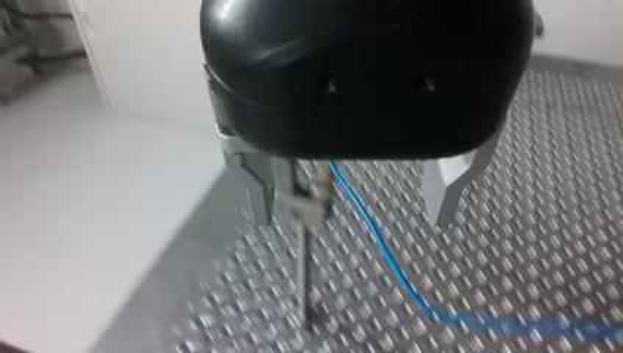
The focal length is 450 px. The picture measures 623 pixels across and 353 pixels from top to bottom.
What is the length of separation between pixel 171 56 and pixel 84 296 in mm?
780

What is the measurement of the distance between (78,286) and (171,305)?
0.986 metres

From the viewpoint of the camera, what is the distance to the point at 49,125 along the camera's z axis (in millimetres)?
1665

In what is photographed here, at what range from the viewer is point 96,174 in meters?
1.480

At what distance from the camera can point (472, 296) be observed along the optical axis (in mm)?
349

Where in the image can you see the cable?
(382, 243)

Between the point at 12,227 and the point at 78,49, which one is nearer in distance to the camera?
the point at 12,227

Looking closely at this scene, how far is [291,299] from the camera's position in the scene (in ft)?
1.123

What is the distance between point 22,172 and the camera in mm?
1479

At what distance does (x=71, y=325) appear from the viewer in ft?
3.546

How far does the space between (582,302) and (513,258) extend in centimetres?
5.8

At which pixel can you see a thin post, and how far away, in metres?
(304, 258), 0.284 metres

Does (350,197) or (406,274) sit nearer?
(406,274)

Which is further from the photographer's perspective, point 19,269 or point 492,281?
point 19,269

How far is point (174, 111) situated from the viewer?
1618 millimetres

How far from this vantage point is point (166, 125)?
1.676m

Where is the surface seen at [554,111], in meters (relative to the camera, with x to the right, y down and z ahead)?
(0.289, -0.096, 0.545)

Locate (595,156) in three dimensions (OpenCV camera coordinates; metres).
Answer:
(0.299, -0.036, 0.479)

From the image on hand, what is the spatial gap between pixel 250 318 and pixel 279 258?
0.193 ft
